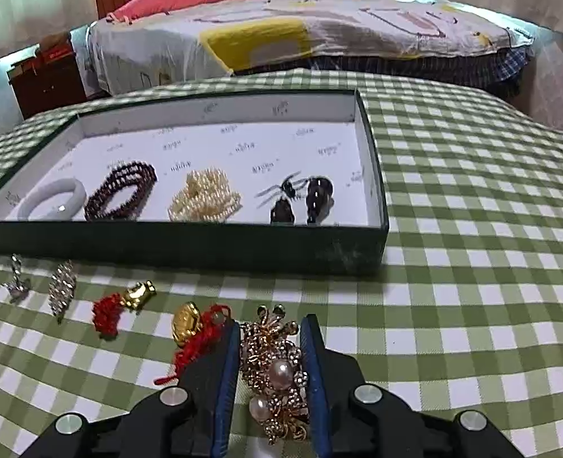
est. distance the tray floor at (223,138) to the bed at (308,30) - 16.8 inches.
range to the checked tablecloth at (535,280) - 6.6 inches.
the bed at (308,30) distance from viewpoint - 23.6 inches.
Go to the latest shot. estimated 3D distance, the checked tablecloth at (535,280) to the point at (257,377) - 6.8 inches.
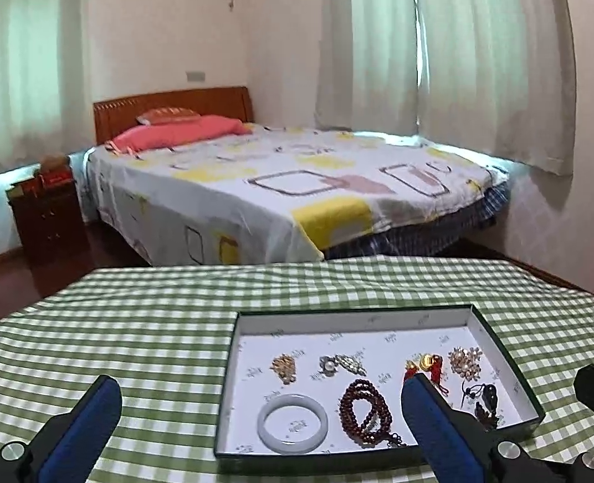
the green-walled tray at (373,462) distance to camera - 9.5 inches.
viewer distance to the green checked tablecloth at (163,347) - 15.8 inches.
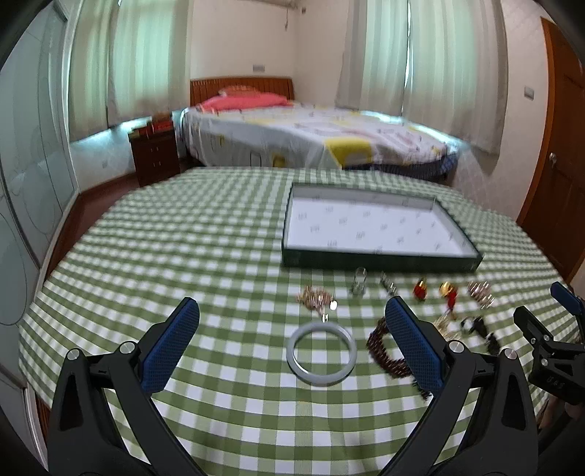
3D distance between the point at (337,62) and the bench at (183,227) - 98.9 inches.
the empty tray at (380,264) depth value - 11.2 inches.
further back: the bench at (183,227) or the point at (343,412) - The bench at (183,227).
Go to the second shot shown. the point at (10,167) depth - 62.7 inches.
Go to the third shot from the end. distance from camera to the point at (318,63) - 25.2 inches.
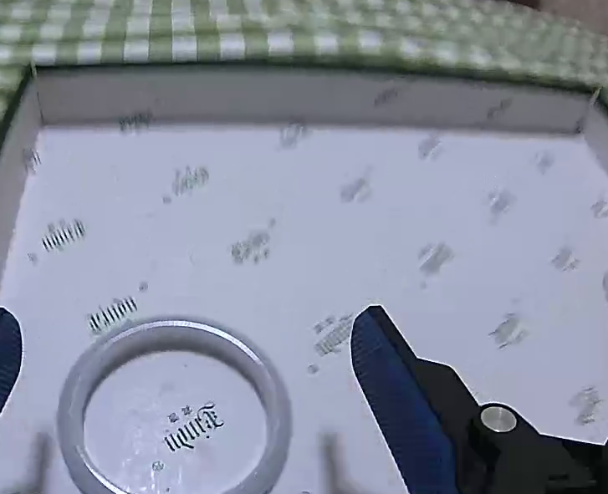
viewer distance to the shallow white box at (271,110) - 9.5 inches.
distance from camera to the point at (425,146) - 10.2 inches.
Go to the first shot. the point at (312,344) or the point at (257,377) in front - The point at (312,344).
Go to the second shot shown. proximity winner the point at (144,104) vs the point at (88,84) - The point at (88,84).
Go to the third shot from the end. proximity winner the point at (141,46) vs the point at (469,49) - The point at (469,49).
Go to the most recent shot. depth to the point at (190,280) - 7.1 inches.
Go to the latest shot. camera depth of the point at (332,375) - 6.6 inches.
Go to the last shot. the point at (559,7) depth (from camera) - 55.8 inches.
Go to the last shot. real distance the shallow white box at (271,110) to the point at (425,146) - 3.2 inches.
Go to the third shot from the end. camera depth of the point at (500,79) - 52.2 inches.
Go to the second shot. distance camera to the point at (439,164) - 54.1 inches.
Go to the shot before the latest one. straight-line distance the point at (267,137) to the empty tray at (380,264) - 29.2 inches.
